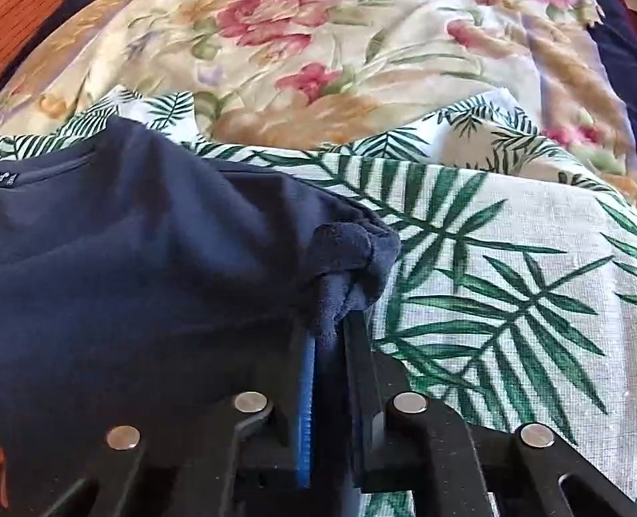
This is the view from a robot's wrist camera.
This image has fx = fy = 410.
palm-print cloth (x, y): 531,298
